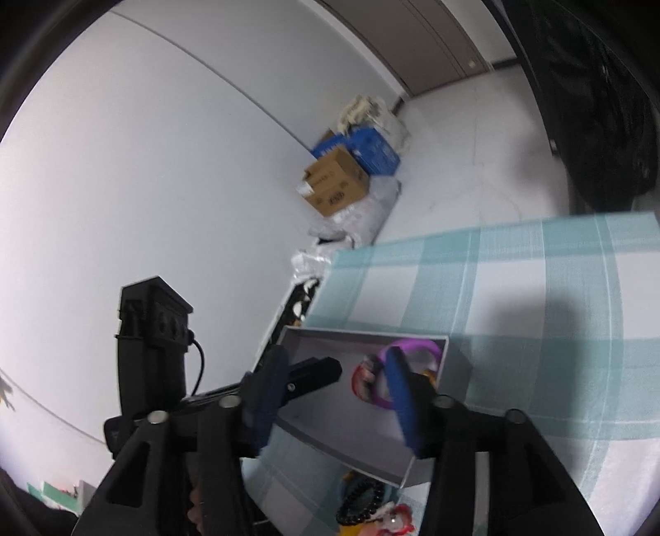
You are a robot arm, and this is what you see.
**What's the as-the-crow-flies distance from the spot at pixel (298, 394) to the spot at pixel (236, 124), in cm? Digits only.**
124.1

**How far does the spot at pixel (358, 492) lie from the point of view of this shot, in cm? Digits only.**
16.5

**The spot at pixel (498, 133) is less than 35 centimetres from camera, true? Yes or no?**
no

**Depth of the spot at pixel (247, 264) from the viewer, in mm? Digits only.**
1056

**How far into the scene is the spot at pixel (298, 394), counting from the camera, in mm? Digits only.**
152

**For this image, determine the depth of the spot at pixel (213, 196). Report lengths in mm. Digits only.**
934

